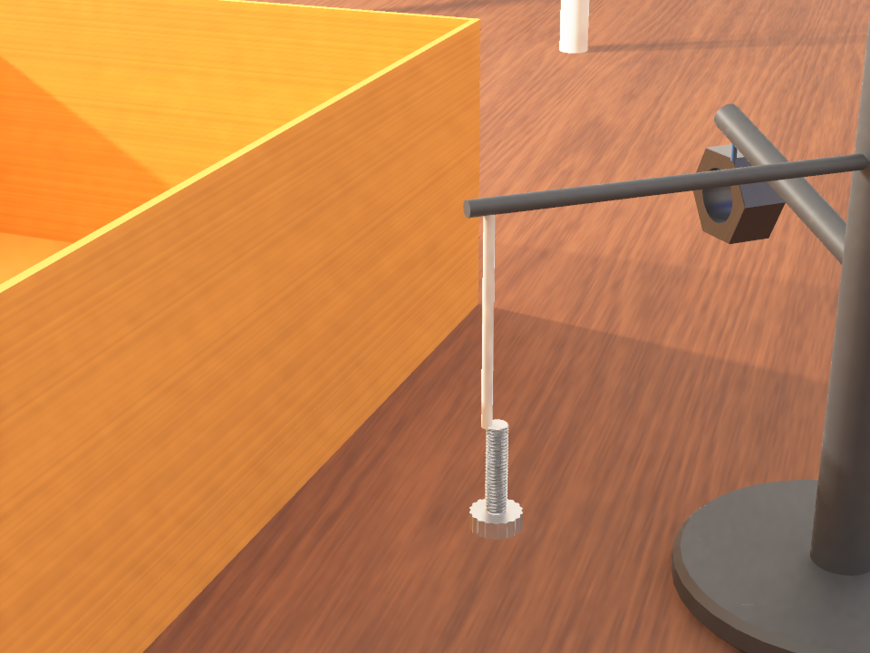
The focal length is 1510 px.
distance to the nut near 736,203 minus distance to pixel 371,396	-112 millimeters
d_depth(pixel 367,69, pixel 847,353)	297 millimeters
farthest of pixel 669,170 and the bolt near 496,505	pixel 669,170
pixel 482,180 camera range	1119 millimeters
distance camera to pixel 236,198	597 millimeters
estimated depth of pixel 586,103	1321 millimeters
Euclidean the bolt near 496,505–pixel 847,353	148 millimeters
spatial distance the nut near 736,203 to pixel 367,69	290 millimeters
